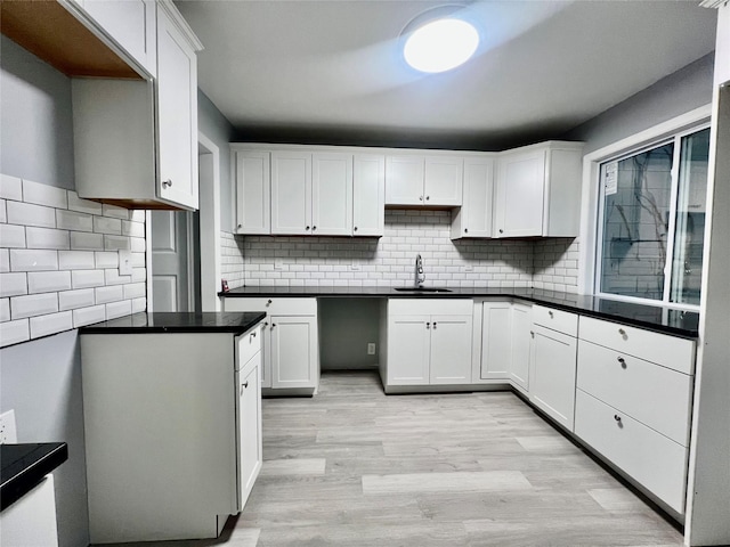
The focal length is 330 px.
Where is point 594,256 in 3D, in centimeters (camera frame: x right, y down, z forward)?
(200, -14, 287)

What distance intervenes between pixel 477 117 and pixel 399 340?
200 cm

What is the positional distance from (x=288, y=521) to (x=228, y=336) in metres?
0.91

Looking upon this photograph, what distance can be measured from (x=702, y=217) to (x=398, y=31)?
2122mm

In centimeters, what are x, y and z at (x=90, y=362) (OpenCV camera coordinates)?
(-110, 36, 132)

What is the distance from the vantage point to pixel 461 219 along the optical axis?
3.19m

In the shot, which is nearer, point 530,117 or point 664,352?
point 664,352

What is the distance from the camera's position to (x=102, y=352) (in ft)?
4.35

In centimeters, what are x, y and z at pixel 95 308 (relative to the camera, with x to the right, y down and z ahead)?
(-113, 15, 138)

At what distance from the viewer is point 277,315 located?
9.03 ft

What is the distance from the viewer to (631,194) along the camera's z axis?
8.40 feet

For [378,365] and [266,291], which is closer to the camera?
[266,291]

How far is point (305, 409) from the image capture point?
2590 millimetres

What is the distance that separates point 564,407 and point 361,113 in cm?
264

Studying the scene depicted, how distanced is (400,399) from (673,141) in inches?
105

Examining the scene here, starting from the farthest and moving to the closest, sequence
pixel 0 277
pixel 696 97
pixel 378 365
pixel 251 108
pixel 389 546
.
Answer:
1. pixel 378 365
2. pixel 251 108
3. pixel 696 97
4. pixel 389 546
5. pixel 0 277

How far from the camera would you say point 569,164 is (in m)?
2.88

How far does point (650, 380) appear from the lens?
159cm

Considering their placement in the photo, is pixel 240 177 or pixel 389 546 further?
pixel 240 177

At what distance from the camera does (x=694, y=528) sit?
1397 millimetres

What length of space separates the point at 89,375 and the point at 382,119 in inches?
102

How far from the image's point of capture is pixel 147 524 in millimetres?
1383

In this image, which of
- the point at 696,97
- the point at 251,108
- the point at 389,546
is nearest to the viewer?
the point at 389,546
